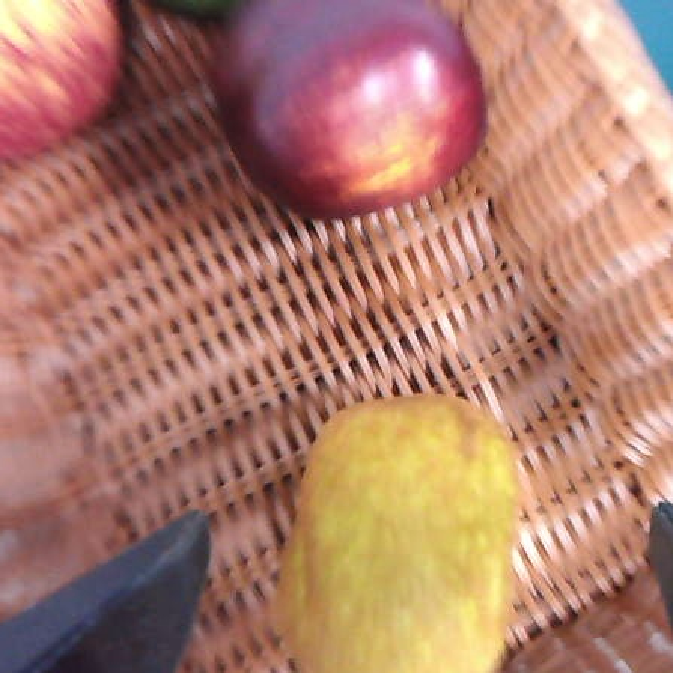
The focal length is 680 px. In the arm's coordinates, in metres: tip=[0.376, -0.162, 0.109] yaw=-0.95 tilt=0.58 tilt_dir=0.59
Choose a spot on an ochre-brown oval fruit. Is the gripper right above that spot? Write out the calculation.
Ochre-brown oval fruit: pixel (399, 550)
Where the gripper would land: (436, 525)
Gap right in the image: about -0.008 m
Gap up in the image: about -0.005 m
Image right, in the arm's axes = (cos(yaw), sin(yaw)) = (cos(-0.95), sin(-0.95)) = (0.582, -0.813)
Image up, in the arm's axes = (-sin(yaw), cos(yaw)) = (0.813, 0.582)
Move = gap right * image right + gap up * image up = -0.008 * (0.582, -0.813) + (-0.005) * (0.813, 0.582) = (-0.009, 0.004) m
Goal = tip + move = (0.376, -0.162) + (-0.009, 0.004) = (0.367, -0.158) m
Length of the move = sqrt((-0.009)^2 + 0.004^2) = 0.010 m
Lined up (within 0.02 m)? 0.010 < 0.02, so yes
